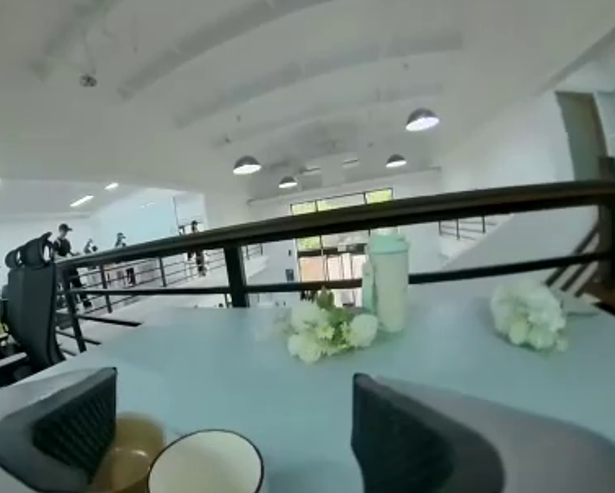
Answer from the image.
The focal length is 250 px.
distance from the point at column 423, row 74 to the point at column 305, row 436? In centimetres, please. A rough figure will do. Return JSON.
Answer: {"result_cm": 531}
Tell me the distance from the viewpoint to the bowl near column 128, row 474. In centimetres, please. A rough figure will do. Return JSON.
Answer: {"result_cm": 15}
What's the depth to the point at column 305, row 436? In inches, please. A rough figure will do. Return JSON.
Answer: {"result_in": 10}
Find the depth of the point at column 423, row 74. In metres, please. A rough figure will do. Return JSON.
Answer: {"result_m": 3.93}
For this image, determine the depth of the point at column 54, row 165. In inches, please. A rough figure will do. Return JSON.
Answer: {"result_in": 84}
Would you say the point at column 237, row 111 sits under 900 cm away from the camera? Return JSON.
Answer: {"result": true}
